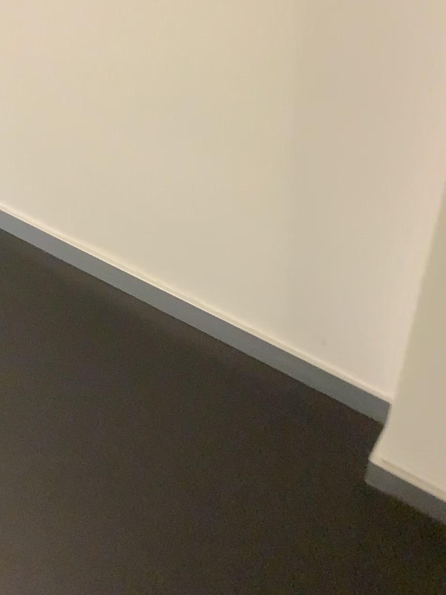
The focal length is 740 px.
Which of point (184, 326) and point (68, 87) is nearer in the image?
point (68, 87)

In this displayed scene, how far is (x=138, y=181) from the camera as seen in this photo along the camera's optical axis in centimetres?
142

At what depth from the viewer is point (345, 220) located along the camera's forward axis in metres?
1.17

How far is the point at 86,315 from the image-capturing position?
5.54 feet

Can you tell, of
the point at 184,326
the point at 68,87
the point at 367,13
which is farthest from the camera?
the point at 184,326

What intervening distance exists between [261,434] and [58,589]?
465 mm

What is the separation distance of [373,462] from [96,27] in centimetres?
89

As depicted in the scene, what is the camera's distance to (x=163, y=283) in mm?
1612

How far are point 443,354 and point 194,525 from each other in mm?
578

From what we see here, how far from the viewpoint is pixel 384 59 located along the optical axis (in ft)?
3.06

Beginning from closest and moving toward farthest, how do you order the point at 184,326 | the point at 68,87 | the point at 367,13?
the point at 367,13, the point at 68,87, the point at 184,326

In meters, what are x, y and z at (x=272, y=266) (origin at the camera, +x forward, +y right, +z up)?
(1.36, 0.09, 0.06)

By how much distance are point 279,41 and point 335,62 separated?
0.09 metres

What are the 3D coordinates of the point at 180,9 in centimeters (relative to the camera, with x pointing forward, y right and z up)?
(107, -6, 42)

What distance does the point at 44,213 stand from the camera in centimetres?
171

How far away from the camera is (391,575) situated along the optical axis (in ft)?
4.31

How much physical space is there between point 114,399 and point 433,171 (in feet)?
2.74

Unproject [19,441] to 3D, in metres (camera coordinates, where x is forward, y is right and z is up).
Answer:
(1.49, -0.41, -0.29)

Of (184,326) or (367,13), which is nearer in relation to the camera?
(367,13)

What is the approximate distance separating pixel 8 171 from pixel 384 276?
3.00 ft

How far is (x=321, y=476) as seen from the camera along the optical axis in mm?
1425

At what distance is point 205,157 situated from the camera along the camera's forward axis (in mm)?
1261
